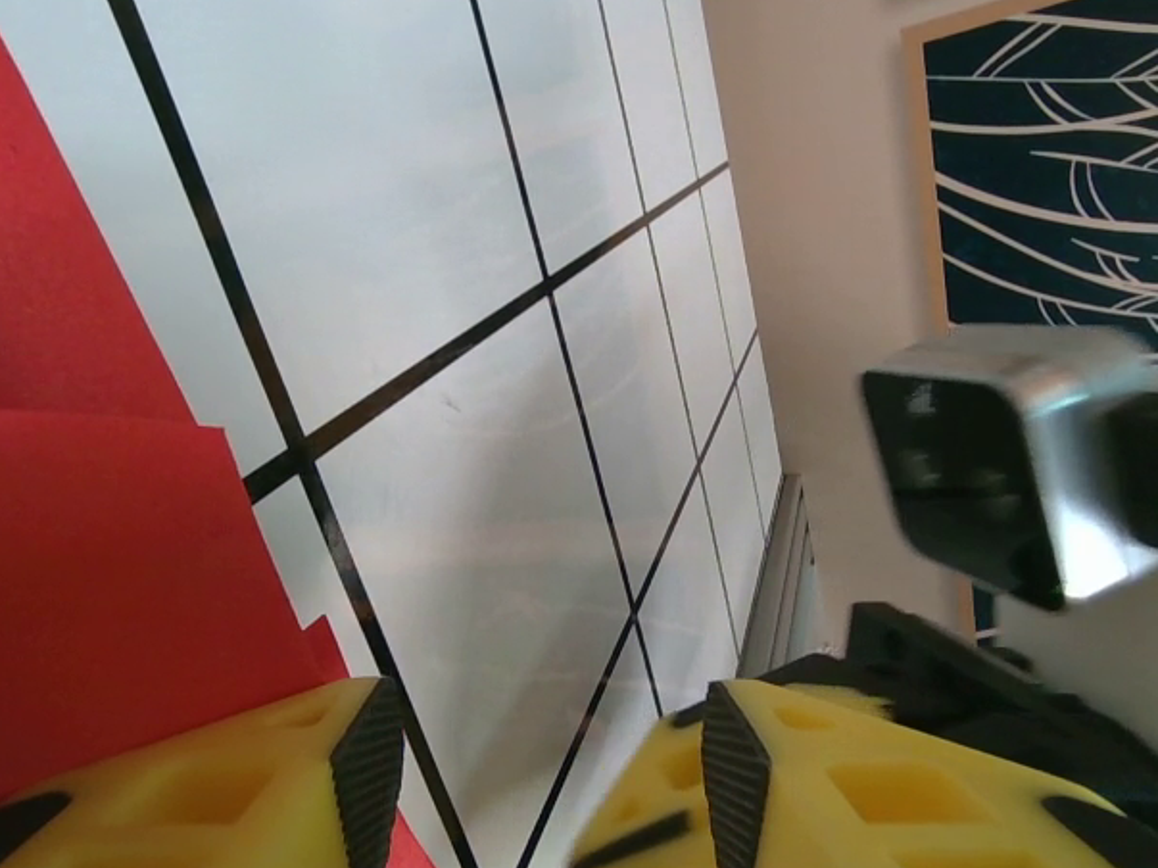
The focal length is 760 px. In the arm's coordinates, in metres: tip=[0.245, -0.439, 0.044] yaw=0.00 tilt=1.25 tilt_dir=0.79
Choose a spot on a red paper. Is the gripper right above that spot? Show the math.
Red paper: pixel (110, 613)
Where the gripper would land: (320, 702)
Offset right in the picture: about -0.040 m
Offset up in the picture: about 0.010 m
Picture right, in the arm's axes = (cos(yaw), sin(yaw)) = (cos(0.00), sin(0.00)) = (1.000, 0.000)
Picture up, in the arm's axes = (-sin(yaw), cos(yaw)) = (0.000, 1.000)
Move = offset right * picture right + offset up * picture up = -0.040 * (1.000, 0.000) + 0.010 * (0.000, 1.000) = (-0.040, 0.010) m
Target = tip + move = (0.245, -0.439) + (-0.040, 0.010) = (0.205, -0.429) m
Distance to move = sqrt((-0.040)^2 + 0.010^2) = 0.041 m
Lined up (within 0.02 m)? 0.041 >= 0.02, so no
